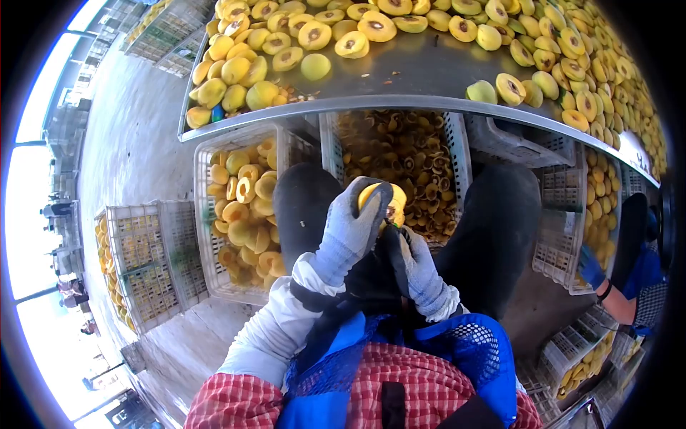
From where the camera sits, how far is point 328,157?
1.676 ft

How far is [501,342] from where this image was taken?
166mm

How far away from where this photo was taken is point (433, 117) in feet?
1.793

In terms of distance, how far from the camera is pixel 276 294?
0.277m

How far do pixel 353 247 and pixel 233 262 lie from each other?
0.615 m

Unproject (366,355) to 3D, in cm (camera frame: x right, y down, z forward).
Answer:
(3.5, 18.0, 25.6)

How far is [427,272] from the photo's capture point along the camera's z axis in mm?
257

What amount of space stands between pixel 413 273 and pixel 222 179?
2.019ft

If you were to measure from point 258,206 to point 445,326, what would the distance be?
506mm

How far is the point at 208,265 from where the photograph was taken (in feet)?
2.114

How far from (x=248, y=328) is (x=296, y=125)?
0.506 metres

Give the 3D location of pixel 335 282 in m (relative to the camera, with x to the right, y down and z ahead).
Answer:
(-0.006, 0.074, 0.262)

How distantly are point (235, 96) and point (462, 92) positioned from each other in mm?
462

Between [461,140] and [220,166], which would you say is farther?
[220,166]

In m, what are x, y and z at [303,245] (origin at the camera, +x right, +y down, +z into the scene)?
(-0.072, 0.045, 0.414)

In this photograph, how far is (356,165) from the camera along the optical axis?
636 mm

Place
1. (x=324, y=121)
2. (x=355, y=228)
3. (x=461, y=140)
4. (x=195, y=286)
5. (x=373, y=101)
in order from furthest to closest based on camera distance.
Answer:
(x=195, y=286) > (x=324, y=121) > (x=461, y=140) > (x=373, y=101) > (x=355, y=228)

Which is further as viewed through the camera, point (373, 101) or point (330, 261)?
point (373, 101)

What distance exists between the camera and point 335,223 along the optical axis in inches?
10.24

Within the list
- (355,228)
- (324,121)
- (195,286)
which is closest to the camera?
(355,228)

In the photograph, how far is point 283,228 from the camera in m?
0.430

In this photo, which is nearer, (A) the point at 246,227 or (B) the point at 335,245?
(B) the point at 335,245

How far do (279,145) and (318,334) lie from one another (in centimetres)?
45.3
